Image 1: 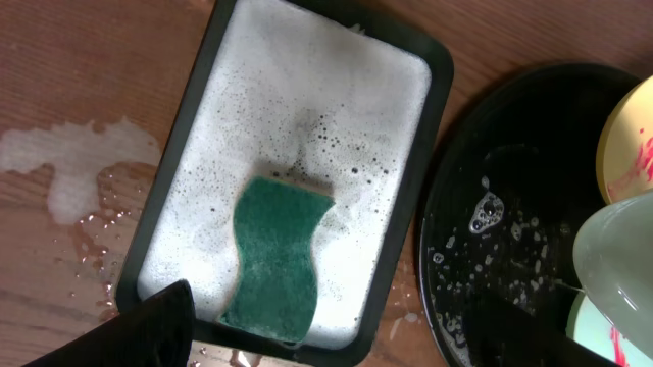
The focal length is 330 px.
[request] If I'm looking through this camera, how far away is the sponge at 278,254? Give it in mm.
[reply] Approximately 249 mm.
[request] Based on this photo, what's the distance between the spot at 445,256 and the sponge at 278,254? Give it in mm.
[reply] Approximately 156 mm.
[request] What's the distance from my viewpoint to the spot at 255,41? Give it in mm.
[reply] Approximately 265 mm.
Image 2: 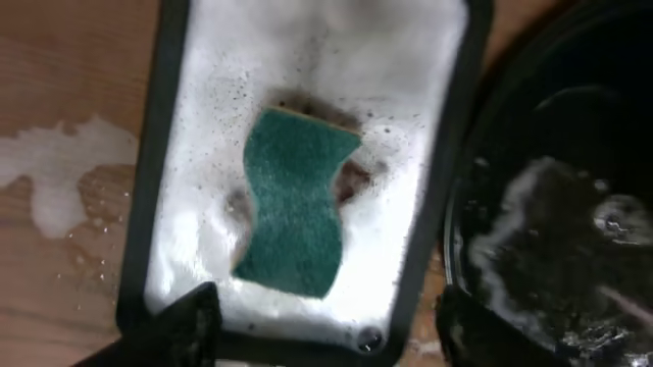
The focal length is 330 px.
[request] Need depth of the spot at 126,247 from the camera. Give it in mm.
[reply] Approximately 208 mm.
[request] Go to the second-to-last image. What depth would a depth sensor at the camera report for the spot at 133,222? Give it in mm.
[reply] Approximately 255 mm.
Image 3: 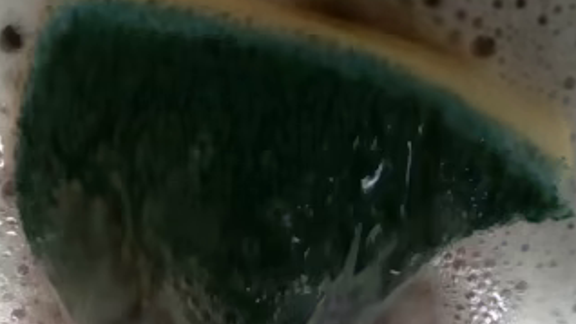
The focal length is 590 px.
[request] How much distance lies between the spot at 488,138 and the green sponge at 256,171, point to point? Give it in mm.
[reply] Approximately 32 mm.
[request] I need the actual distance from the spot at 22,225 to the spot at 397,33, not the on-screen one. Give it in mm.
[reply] Approximately 61 mm.
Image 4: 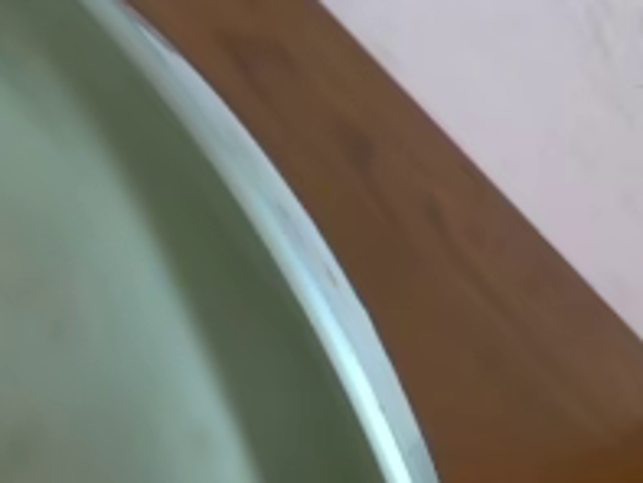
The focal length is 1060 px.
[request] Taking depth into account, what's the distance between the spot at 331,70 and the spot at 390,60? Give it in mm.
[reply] Approximately 64 mm.
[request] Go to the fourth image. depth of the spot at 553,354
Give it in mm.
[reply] Approximately 732 mm.
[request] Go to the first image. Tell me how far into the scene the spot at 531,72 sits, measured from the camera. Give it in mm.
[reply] Approximately 311 mm.
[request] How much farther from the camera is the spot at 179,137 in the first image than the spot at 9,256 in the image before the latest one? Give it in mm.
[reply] 159 mm.
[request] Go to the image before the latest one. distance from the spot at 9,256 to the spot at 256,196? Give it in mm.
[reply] Approximately 42 mm.
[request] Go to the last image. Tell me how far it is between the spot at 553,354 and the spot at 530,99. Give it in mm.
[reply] Approximately 177 mm.
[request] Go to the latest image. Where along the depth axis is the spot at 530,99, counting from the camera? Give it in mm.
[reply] Approximately 703 mm.
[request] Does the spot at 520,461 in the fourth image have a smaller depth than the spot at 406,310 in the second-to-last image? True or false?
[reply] False.
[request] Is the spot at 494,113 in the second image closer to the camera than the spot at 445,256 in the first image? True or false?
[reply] True.
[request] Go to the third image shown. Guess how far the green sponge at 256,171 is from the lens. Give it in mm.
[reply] Approximately 77 mm.
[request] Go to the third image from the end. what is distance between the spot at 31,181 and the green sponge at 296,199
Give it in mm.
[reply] Approximately 180 mm.
